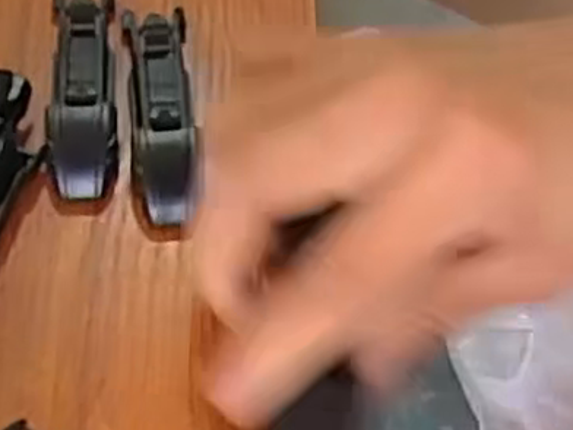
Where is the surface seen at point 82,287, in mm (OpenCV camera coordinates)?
(-54, 19, 270)

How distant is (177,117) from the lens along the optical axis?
0.937 ft

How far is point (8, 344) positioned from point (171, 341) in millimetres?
42

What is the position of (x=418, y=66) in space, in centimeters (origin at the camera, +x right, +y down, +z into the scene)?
(2.9, -3.2, 22.4)

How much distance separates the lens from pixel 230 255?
0.230 m

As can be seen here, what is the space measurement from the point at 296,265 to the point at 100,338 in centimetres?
6.5

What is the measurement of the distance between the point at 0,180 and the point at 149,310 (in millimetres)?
52

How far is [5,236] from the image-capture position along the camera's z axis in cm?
27.4

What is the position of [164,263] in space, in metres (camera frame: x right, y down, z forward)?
(-0.033, 0.013, 0.275)

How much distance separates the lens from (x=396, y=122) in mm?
217

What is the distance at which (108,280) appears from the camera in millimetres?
272

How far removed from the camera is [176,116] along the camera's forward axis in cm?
28.6

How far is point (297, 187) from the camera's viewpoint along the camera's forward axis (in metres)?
0.224

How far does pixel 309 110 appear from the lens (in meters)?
0.228

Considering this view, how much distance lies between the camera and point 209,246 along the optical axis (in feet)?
0.756
